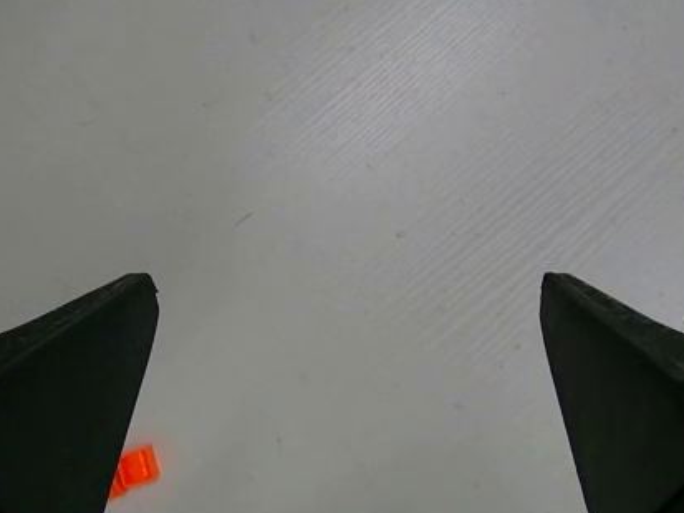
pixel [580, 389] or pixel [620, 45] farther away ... pixel [620, 45]
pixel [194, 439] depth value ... 336 mm
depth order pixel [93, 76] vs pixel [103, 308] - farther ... pixel [93, 76]
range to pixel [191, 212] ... 342 mm
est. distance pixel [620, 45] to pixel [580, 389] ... 291 mm
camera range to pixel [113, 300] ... 130 mm
